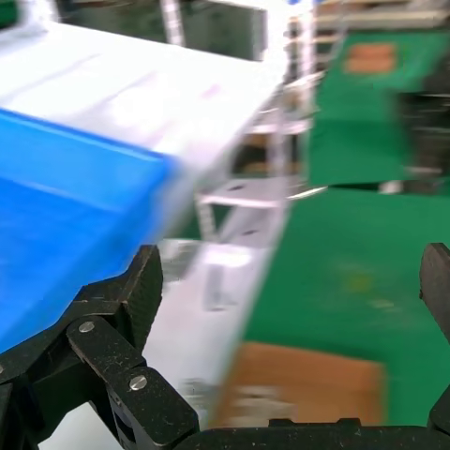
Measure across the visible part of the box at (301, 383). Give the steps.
Actual size ≈ 20.3 cm
Endpoints: (224, 385), (382, 381)
Size in the image = √((382 − 224)² + (385 − 381)²) = 158 px
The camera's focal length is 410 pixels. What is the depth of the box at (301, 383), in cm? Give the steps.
Depth = focal length × actual size ÷ size in the image = 410 × 20.3 ÷ 158 = 52.7 cm
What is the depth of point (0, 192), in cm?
40.9
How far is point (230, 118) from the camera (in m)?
0.541
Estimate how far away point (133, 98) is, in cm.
57.3
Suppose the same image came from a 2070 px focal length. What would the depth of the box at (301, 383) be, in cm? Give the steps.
Depth = focal length × actual size ÷ size in the image = 2070 × 20.3 ÷ 158 = 266.0 cm
